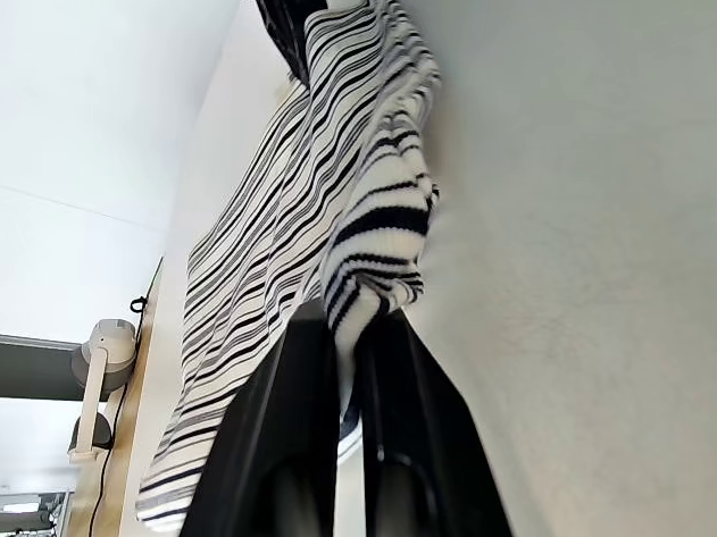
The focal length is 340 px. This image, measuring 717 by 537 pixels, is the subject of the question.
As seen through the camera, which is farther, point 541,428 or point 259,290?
point 259,290

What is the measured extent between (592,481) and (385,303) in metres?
0.074

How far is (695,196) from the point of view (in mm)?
87

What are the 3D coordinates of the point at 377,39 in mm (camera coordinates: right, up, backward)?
(10, 115, -179)

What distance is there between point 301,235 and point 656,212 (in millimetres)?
141

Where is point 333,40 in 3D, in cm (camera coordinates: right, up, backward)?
(-1.4, 12.6, -19.7)

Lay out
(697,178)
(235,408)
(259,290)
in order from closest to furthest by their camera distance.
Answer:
1. (235,408)
2. (697,178)
3. (259,290)

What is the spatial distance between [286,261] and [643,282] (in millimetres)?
147

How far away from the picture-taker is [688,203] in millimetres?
88

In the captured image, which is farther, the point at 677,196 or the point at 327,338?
the point at 677,196

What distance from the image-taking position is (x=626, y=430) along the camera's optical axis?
0.275 ft

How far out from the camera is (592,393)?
0.296 ft

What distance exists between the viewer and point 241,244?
251 mm

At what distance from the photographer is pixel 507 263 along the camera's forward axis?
113mm

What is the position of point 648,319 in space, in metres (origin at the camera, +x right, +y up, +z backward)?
(0.074, -0.013, -0.087)

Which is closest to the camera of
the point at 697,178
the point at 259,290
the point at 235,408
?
the point at 235,408

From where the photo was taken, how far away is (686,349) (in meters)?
0.080

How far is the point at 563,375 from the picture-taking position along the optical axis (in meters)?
0.095

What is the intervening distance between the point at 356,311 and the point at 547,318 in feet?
0.214

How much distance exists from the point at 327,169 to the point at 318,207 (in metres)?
0.019

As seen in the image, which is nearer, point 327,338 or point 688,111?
point 327,338

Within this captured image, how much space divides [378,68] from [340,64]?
0.098 feet

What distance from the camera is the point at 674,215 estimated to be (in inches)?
3.51
